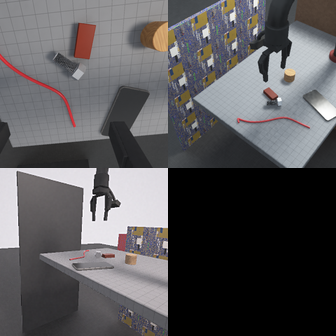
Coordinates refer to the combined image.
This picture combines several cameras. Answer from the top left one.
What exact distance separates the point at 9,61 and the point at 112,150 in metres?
1.510

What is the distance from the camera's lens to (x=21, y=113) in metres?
0.298

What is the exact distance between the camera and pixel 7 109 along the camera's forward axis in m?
0.288

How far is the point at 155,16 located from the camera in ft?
0.799

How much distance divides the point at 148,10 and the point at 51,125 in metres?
0.320

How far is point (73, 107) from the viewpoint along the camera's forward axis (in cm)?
30.8

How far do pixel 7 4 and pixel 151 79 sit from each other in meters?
0.318

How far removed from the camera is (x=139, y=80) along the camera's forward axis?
0.980 ft

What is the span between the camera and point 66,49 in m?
0.246

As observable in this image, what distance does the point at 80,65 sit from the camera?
0.243 m

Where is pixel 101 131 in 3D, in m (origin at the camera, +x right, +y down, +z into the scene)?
(0.044, 0.124, 0.344)

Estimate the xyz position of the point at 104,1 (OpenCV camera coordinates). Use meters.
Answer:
(0.032, -0.139, 0.221)

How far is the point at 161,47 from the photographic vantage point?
0.229 meters

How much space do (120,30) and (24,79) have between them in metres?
0.215
